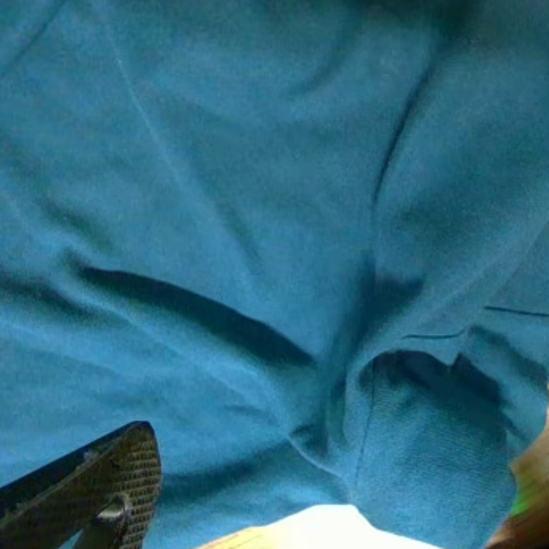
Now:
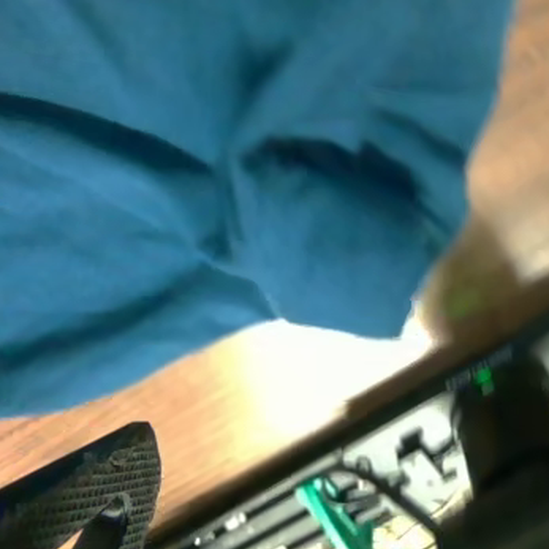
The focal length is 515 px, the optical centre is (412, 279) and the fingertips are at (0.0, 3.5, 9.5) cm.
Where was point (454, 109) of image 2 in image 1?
[544, 334]
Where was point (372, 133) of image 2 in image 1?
[467, 348]
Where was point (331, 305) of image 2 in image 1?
[417, 517]
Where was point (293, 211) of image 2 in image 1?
[396, 425]
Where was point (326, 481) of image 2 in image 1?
out of view
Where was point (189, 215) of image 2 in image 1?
[286, 402]
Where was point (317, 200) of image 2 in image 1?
[418, 416]
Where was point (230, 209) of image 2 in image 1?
[334, 412]
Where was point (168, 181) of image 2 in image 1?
[274, 369]
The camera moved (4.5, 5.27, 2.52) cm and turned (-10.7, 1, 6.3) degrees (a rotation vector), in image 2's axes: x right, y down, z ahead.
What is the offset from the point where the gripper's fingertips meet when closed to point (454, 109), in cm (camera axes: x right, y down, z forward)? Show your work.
In image 1: (544, 334)
Lens distortion: small
With the camera's turn undone = (544, 334) rotated by (10.7, -1, -6.3) degrees = (534, 223)
Shift in y = 223 - 109 = 114 px
Pixels from centre = 223 - 279 = -56 px
Depth = (focal length · move down - pixels from centre · move ahead) / shift = (515 · 5.27 - (-56) · 2.52) / 114 = (2714.05 - (-141.12)) / 114 = 2855.17 / 114 = 25.0 cm
Right of the camera = (x - centre x) · depth / focal length = (454 - 412) · 25.0 / 515 = 2.0 cm
Down from the camera = (y - centre y) · depth / focal length = (109 - 279) · 25.0 / 515 = -8.3 cm
From the fingertips = (right, down, depth) - fingertips = (2.0, -8.3, 25.0) - (0.0, 3.5, 9.5) = (2.0, -11.8, 15.5) cm
Between the fingers? no
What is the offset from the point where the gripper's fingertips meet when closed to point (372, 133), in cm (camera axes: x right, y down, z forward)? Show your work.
In image 1: (467, 348)
Lens distortion: small
With the camera's turn undone = (467, 348) rotated by (10.7, -1, -6.3) degrees = (460, 246)
Shift in y = 246 - 133 = 113 px
Pixels from centre = 246 - 279 = -33 px
Depth = (focal length · move down - pixels from centre · move ahead) / shift = (515 · 5.27 - (-33) · 2.52) / 113 = (2714.05 - (-83.16)) / 113 = 2797.21 / 113 = 24.8 cm
Right of the camera = (x - centre x) · depth / focal length = (372 - 412) · 24.8 / 515 = -1.9 cm
Down from the camera = (y - centre y) · depth / focal length = (133 - 279) · 24.8 / 515 = -7.0 cm
From the fingertips = (right, down, depth) - fingertips = (-1.9, -7.0, 24.8) - (0.0, 3.5, 9.5) = (-1.9, -10.5, 15.3) cm
Between the fingers? no
